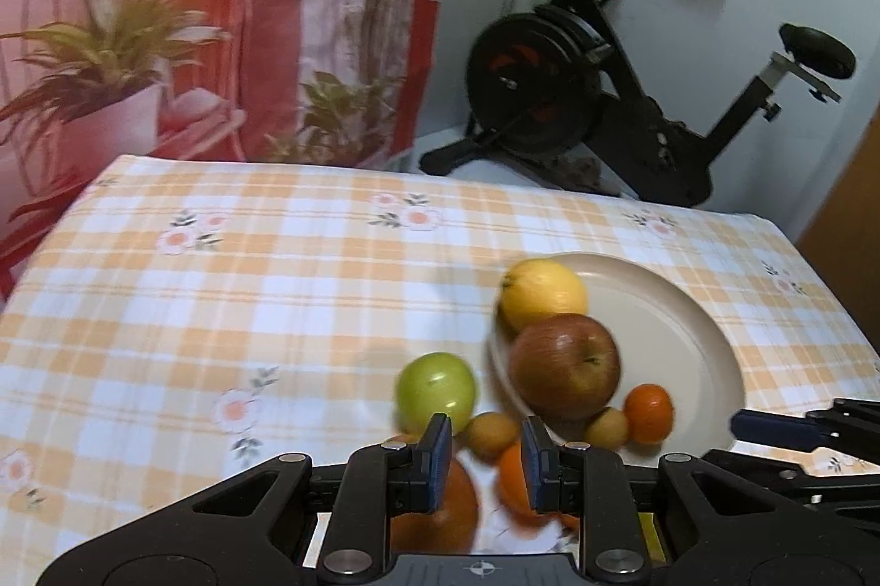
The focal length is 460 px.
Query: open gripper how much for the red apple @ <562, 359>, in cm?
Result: 6.3 cm
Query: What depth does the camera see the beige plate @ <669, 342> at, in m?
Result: 0.347 m
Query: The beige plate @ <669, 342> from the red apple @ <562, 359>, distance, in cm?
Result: 15.3 cm
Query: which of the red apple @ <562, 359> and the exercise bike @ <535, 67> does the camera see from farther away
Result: the exercise bike
